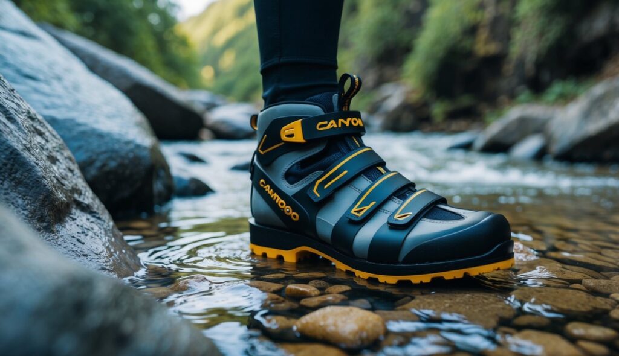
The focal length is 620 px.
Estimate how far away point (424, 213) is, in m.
0.676
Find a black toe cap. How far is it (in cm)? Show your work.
Position in the image: (461, 242)
Edge pixels: (402, 260), (509, 227)
Apparent span = √((509 - 402)² + (260 - 227)²) = 112 px
Actual span ≈ 11.6 cm
Depth = focal length · actual span / apparent span = 620 · 11.6 / 112 = 64.2 cm
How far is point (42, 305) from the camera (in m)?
0.373
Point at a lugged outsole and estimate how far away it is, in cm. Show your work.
Position in the image: (381, 278)
Edge pixels: (251, 250), (513, 265)
Apparent span = √((513 - 251)² + (265 - 250)²) = 262 px
Actual span ≈ 27.8 cm
Depth = focal length · actual span / apparent span = 620 · 27.8 / 262 = 65.8 cm
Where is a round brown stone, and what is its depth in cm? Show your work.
Position in the image: (463, 306)
Edge pixels: (398, 306), (515, 311)
Apparent span = √((515 - 398)² + (311 - 306)²) = 117 px
Actual span ≈ 10.8 cm
Depth = focal length · actual span / apparent span = 620 · 10.8 / 117 = 57.2 cm
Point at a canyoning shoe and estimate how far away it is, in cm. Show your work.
Position in the image: (357, 202)
Edge pixels: (257, 148), (509, 267)
Apparent span = √((509 - 257)² + (267 - 148)²) = 279 px
Actual span ≈ 32.4 cm
Depth = focal length · actual span / apparent span = 620 · 32.4 / 279 = 72.0 cm
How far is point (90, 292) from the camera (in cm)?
39.5
